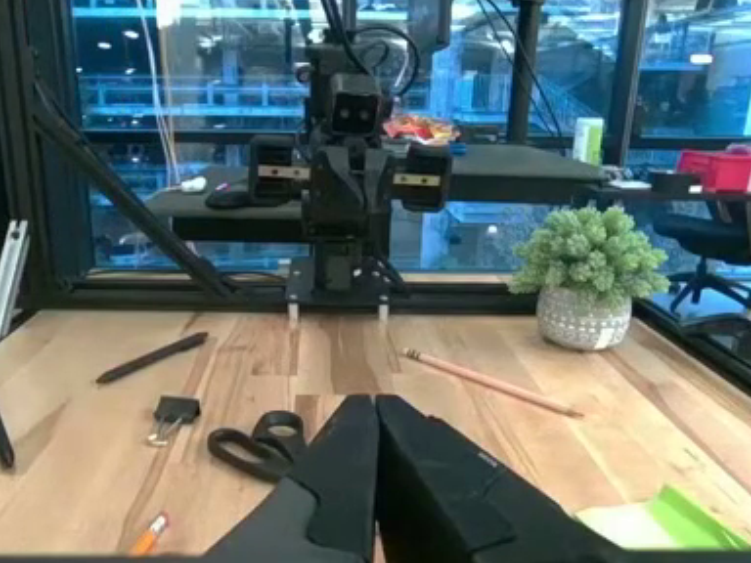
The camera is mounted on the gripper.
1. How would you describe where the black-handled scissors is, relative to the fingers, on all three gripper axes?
left by 5.2 cm; down by 19.9 cm; forward by 29.2 cm
